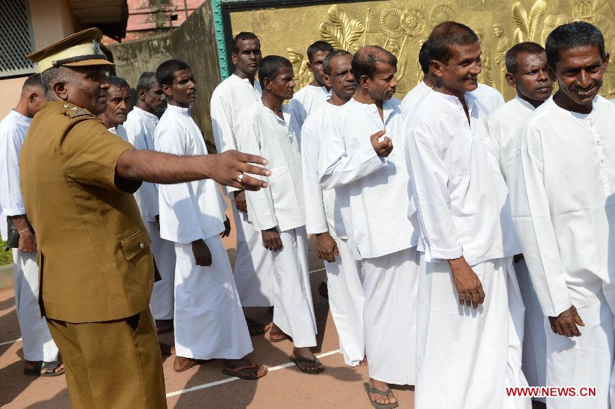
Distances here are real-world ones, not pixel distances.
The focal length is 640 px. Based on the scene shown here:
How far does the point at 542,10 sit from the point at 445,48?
25.6 feet

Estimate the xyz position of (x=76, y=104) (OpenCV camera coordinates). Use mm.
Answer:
(-976, -422, 2719)

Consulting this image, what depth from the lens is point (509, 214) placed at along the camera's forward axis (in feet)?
11.0

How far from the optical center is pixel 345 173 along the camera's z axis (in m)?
3.79

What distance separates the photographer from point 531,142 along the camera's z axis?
2.90 m

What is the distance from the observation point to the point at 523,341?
3811 millimetres

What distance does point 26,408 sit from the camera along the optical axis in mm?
4359

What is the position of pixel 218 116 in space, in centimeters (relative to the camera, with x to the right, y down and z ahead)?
(-76, -76, 551)

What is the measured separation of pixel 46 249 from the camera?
2723 millimetres

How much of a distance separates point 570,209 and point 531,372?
4.27 ft

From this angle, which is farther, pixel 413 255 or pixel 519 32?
pixel 519 32

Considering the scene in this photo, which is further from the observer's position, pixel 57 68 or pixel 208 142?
pixel 208 142

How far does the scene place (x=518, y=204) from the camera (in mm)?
3002

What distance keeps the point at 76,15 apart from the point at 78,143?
398 inches

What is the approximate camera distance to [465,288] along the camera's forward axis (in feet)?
10.3

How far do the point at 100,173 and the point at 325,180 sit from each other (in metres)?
1.81

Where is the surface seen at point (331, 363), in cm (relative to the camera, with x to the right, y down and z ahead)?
(17, 114, 459)

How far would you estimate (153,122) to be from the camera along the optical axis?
19.1ft

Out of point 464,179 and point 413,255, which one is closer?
point 464,179

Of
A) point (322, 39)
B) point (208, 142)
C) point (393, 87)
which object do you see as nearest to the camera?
point (393, 87)

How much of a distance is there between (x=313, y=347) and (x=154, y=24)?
15892 mm

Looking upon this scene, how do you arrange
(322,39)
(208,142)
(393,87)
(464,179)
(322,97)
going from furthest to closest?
1. (208,142)
2. (322,39)
3. (322,97)
4. (393,87)
5. (464,179)

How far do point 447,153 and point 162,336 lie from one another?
129 inches
